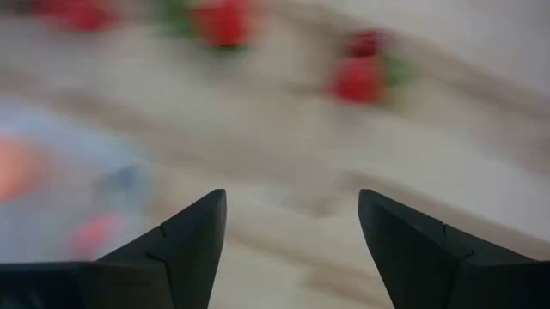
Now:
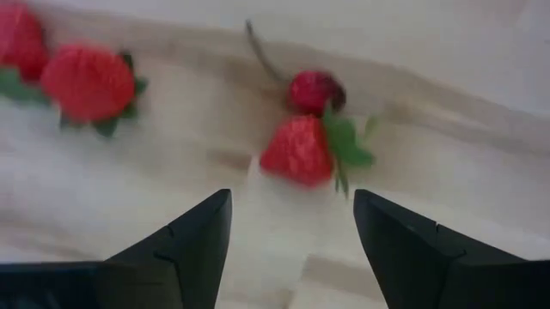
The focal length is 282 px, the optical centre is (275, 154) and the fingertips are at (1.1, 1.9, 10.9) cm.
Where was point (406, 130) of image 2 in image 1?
[431, 79]
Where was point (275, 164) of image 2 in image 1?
[333, 91]
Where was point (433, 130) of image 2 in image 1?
[449, 82]
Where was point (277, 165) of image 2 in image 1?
[334, 91]
